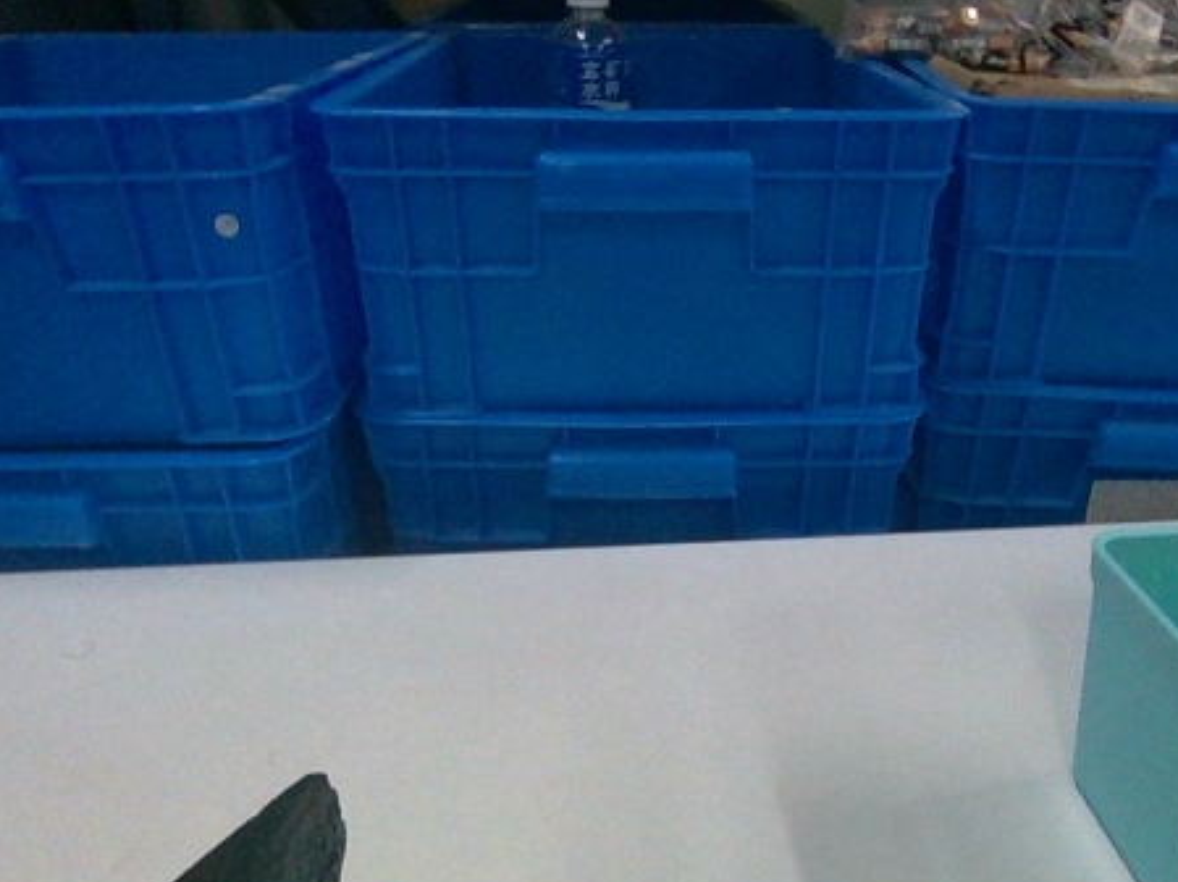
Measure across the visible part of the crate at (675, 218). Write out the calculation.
Real span ≈ 28.6 cm
Edge pixels: (352, 224), (929, 215)
Span in the image = √((929 - 352)² + (224 - 215)²) = 577 px
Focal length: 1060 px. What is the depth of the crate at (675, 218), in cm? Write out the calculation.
Depth = focal length × real span / span in the image = 1060 × 28.6 / 577 = 52.5 cm
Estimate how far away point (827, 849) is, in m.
0.376
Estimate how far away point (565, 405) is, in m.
0.573
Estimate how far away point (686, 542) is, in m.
0.615
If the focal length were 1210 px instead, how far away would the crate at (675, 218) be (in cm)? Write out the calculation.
Depth = focal length × real span / span in the image = 1210 × 28.6 / 577 = 60.0 cm
